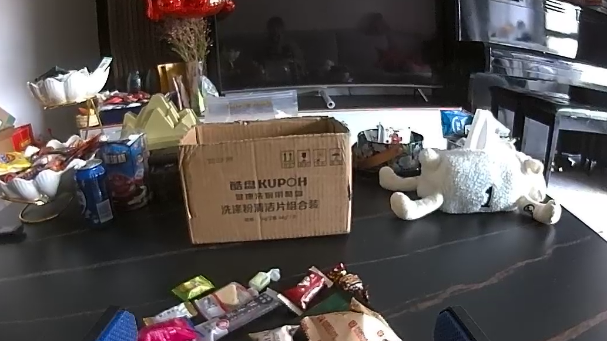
Query: Is a dark table in the frame? (Y/N)
Result: Y.
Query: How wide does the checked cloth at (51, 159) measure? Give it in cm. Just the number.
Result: No checked cloth in view.
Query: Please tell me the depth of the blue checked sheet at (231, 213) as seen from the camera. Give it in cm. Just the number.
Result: No blue checked sheet visible.
Query: Locate an open cardboard box and estimate the distance from the camera (cm).
Result: (268, 181), 48cm
